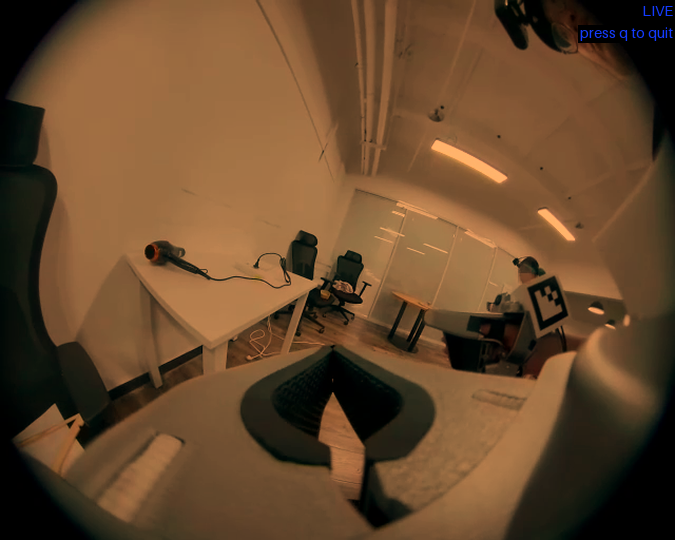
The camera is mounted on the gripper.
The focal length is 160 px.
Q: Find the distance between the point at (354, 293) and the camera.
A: Roughly 2.73 meters.
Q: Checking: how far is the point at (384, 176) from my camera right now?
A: Depth: 2.87 meters.
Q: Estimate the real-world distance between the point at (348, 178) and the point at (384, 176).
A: About 0.73 meters.
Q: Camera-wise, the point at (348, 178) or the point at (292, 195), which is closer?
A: That would be the point at (292, 195).
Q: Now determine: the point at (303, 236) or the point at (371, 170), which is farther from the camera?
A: I think the point at (371, 170).
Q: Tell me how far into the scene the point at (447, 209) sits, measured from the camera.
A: Depth: 2.73 meters.
